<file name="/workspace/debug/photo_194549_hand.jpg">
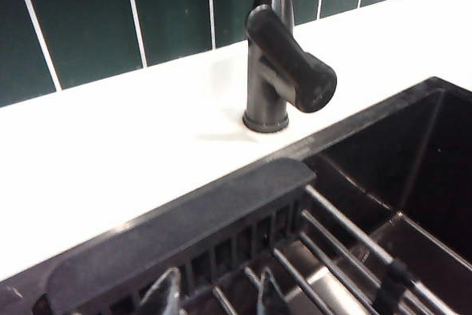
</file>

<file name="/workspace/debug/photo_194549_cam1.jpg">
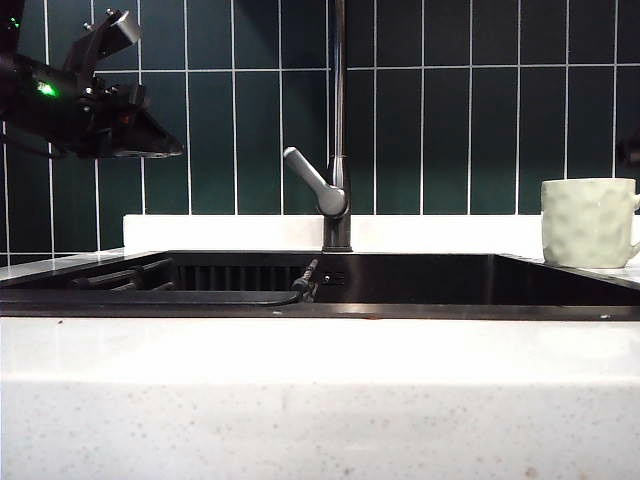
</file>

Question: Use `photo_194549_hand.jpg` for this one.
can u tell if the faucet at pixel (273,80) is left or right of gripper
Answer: right

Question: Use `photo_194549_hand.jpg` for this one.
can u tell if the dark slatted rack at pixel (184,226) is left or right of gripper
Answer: left

